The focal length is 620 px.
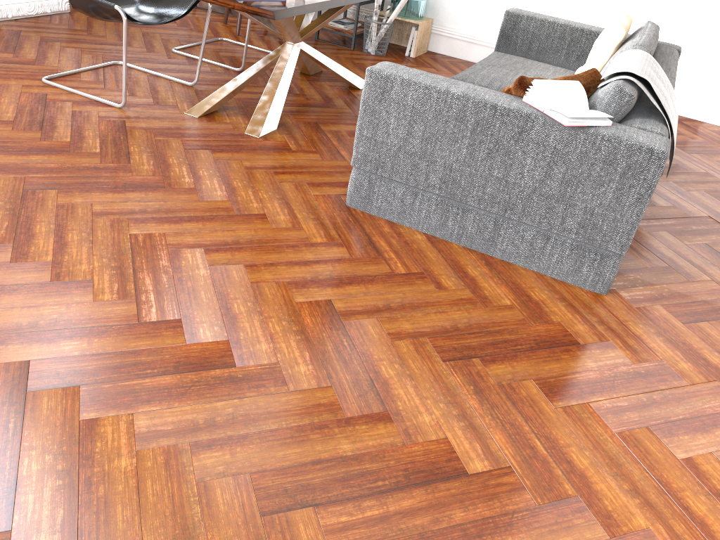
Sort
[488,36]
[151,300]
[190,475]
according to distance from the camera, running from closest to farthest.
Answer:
1. [190,475]
2. [151,300]
3. [488,36]

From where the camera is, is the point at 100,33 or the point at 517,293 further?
the point at 100,33

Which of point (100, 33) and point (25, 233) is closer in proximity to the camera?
point (25, 233)

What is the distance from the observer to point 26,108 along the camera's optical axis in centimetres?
336

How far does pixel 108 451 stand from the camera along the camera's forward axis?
1.59 m

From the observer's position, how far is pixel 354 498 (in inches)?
62.2

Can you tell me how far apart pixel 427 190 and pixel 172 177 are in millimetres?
1194

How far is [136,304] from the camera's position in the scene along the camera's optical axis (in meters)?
2.10

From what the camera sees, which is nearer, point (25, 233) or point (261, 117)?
point (25, 233)

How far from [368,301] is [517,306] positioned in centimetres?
59

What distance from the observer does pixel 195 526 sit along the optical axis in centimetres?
145

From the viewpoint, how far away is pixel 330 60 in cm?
427

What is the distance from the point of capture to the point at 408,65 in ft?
17.7

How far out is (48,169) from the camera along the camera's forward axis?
2812mm

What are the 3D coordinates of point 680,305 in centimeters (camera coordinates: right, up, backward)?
(136, -9, -263)

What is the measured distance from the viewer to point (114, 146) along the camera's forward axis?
312 centimetres

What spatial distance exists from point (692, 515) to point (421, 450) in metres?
0.75

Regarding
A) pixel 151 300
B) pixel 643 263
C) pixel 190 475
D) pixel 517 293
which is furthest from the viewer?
pixel 643 263

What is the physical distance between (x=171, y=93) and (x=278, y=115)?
76 centimetres

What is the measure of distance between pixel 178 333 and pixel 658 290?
6.62 ft

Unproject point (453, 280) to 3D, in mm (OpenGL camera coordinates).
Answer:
(381, 14, -2533)

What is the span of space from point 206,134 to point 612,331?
2.31 m

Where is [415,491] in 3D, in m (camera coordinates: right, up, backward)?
(0.15, -0.54, -1.63)
